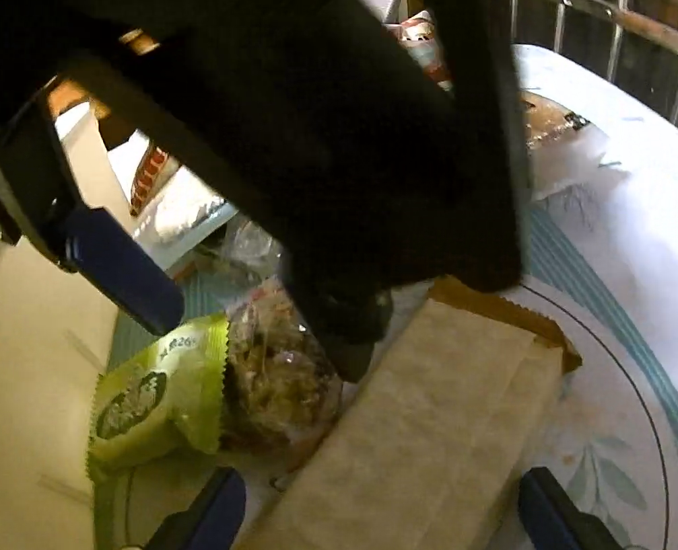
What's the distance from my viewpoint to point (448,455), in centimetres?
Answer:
11.7
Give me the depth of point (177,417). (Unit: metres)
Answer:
0.128
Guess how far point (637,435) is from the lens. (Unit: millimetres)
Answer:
119
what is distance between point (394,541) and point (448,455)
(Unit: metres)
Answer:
0.033
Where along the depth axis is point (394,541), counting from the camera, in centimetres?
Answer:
10.1
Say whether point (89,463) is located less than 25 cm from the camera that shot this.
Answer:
yes
